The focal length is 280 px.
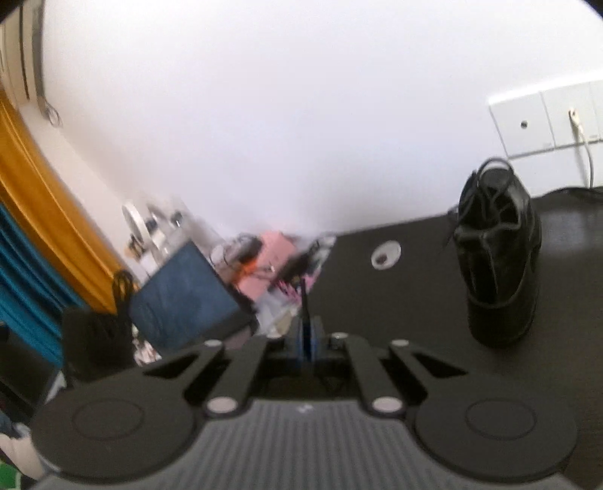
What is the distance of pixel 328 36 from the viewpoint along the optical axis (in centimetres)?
31.2

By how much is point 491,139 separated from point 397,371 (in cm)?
39.5

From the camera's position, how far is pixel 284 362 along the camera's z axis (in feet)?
0.296

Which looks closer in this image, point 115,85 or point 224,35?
point 224,35

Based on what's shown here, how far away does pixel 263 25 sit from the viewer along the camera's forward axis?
32.8 centimetres

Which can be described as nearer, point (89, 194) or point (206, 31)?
point (206, 31)

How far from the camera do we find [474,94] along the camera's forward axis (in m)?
0.278

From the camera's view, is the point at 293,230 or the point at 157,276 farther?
the point at 293,230

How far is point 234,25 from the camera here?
1.118 ft

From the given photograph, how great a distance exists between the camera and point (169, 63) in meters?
0.452

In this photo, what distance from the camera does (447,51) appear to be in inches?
9.99

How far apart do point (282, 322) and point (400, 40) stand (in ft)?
1.839

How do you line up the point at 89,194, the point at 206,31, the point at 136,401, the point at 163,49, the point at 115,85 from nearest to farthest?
the point at 136,401 → the point at 206,31 → the point at 163,49 → the point at 115,85 → the point at 89,194

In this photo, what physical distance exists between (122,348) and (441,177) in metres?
0.490

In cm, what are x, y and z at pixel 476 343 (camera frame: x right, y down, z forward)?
(19.7, 10.0, 26.4)

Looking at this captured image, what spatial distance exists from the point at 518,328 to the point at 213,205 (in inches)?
32.45

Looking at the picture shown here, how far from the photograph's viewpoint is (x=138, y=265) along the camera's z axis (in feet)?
3.868

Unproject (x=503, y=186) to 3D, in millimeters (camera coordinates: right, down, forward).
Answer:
(204, -71, 225)

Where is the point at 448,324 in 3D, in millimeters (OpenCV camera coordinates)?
(180, 85, 307)

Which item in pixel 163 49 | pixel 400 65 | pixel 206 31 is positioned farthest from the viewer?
pixel 163 49

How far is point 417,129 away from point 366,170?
5.09 inches

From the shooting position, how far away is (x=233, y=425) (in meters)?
0.049

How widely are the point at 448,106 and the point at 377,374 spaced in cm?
39.3
